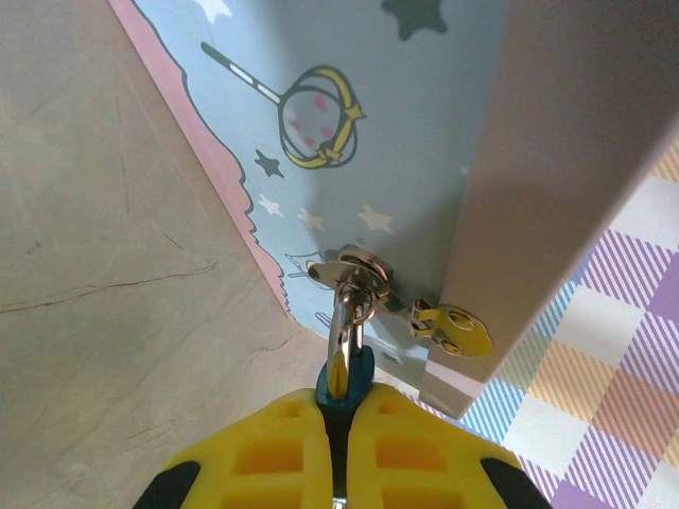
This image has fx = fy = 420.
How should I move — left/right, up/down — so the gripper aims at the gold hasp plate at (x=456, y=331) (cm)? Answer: 2.3 centimeters right and 2.4 centimeters up in the gripper's own frame.
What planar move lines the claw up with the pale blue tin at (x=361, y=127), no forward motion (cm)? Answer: Move the gripper 0.3 centimeters right and 6.4 centimeters up.
